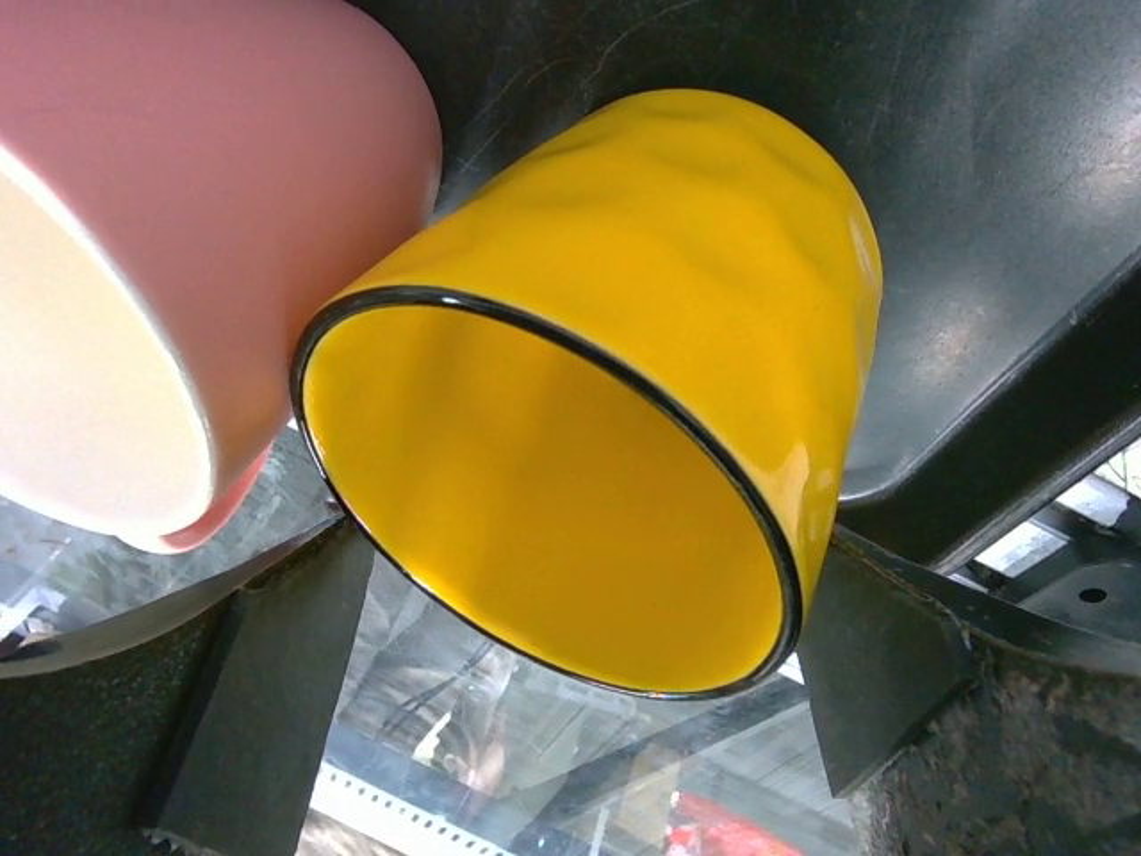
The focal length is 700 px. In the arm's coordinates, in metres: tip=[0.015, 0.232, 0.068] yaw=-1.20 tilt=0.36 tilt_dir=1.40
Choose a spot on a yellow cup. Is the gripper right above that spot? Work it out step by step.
Yellow cup: pixel (580, 405)
Going straight down, the gripper lands at: (573, 523)
Gap right in the image: about -0.004 m
Gap up in the image: about 0.018 m
Image right, in the arm's axes = (cos(yaw), sin(yaw)) = (cos(-1.20), sin(-1.20)) = (0.362, -0.932)
Image up, in the arm's axes = (-sin(yaw), cos(yaw)) = (0.932, 0.362)
Move = gap right * image right + gap up * image up = -0.004 * (0.362, -0.932) + 0.018 * (0.932, 0.362) = (0.015, 0.010) m
Target = tip + move = (0.015, 0.232) + (0.015, 0.010) = (0.030, 0.242) m
Distance to move = sqrt(0.015^2 + 0.010^2) = 0.018 m
Lined up (within 0.02 m)? 0.018 < 0.02, so yes
